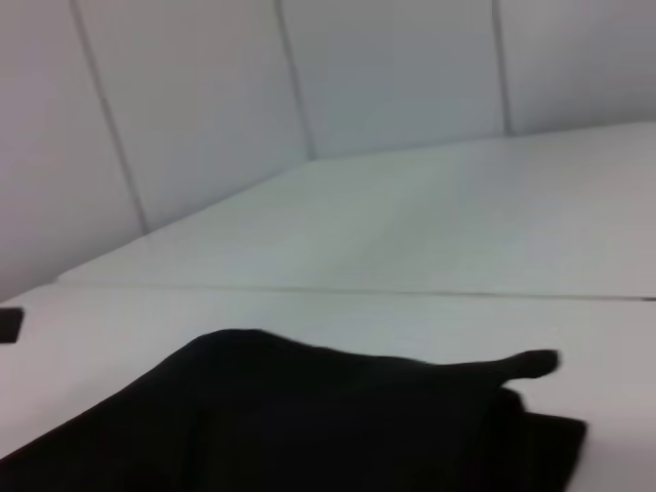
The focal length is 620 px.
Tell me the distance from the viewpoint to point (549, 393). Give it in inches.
about 12.6 inches

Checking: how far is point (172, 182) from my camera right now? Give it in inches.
about 39.5 inches

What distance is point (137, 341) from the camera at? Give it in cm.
about 52.7 centimetres

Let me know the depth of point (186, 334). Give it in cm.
about 51.6 centimetres

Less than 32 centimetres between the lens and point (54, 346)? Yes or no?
no

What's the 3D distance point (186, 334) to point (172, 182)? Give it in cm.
about 53.6 centimetres

